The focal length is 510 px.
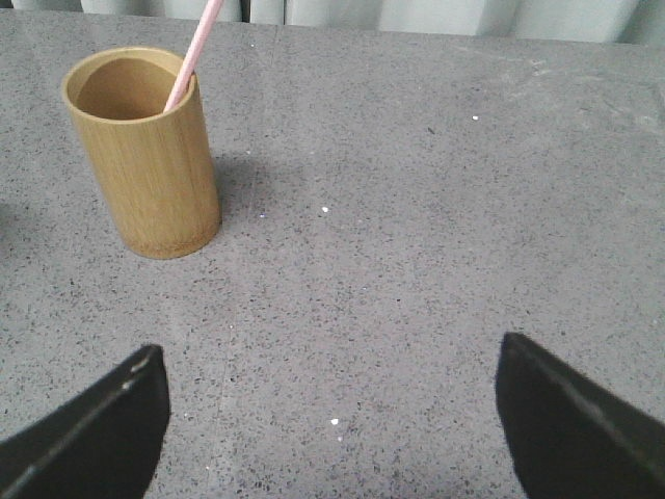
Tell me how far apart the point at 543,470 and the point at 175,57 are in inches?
12.61

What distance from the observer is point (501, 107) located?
21.56 inches

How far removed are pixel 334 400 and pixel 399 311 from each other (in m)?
0.084

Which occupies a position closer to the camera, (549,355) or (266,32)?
(549,355)

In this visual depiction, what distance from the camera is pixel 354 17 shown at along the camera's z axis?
0.657 m

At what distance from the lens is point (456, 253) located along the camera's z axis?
0.414 m

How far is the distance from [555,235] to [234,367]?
28.4 centimetres

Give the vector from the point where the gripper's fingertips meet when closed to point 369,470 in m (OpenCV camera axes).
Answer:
(0.021, 0.105, 0.187)

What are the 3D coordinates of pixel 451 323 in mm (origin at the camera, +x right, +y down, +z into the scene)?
(89, 63, 371)

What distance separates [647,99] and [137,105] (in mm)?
537

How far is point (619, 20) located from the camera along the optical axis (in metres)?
0.638

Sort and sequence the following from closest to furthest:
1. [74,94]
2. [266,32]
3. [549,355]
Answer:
[549,355] → [74,94] → [266,32]

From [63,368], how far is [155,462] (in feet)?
0.869

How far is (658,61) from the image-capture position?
628 millimetres

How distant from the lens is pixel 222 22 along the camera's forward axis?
2.051ft

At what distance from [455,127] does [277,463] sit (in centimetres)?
36.5

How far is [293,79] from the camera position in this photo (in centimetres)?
55.8

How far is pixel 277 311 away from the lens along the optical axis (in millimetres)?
368

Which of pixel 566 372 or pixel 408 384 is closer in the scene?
pixel 566 372

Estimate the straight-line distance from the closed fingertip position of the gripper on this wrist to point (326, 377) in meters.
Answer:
0.230

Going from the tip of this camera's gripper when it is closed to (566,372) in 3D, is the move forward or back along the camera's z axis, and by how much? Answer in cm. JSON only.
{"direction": "back", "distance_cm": 2.2}

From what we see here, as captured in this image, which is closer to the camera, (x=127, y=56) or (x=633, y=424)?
(x=633, y=424)

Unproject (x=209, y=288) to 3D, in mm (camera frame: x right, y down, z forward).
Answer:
(-88, 38, 377)

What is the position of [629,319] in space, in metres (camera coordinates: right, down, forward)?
(0.222, 0.061, 0.383)

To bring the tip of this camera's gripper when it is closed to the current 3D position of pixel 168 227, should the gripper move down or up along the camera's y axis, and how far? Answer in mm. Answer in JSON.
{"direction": "up", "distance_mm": 39}

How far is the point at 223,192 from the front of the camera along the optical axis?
1.446ft

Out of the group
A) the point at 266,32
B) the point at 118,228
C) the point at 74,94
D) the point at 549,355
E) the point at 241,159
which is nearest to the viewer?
the point at 549,355
